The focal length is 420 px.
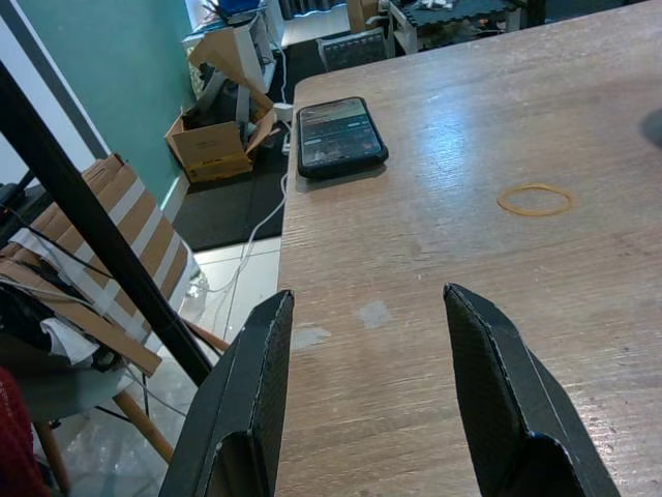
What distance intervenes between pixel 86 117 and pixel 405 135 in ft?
3.800

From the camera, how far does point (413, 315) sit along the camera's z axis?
0.756 feet

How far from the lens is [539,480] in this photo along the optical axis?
0.216 feet

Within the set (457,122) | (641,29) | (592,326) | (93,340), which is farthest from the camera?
(93,340)

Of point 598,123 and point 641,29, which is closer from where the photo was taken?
point 598,123

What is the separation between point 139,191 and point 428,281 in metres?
0.620

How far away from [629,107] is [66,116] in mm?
1276

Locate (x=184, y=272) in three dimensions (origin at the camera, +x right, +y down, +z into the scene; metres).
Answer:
(-0.287, 0.048, 0.798)

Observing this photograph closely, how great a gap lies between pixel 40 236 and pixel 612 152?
62.9 centimetres

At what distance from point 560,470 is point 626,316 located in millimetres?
176

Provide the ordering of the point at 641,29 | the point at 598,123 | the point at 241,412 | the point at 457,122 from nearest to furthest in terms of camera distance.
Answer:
the point at 241,412 → the point at 598,123 → the point at 457,122 → the point at 641,29

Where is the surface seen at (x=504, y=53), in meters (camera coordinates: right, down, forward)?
(0.209, -0.238, 0.505)

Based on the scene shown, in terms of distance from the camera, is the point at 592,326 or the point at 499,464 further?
the point at 592,326

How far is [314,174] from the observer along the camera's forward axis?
0.356 m

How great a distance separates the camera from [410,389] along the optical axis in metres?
0.196

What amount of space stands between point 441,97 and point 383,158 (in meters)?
0.145

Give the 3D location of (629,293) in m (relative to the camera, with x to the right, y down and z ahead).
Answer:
(0.150, 0.023, 0.210)

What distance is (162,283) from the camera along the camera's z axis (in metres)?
0.733

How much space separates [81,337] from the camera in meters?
0.541

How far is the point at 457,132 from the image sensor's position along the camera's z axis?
381mm

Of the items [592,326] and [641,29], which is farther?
[641,29]

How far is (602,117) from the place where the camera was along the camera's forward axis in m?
0.347

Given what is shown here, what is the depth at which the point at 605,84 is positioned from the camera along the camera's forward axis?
1.285 ft
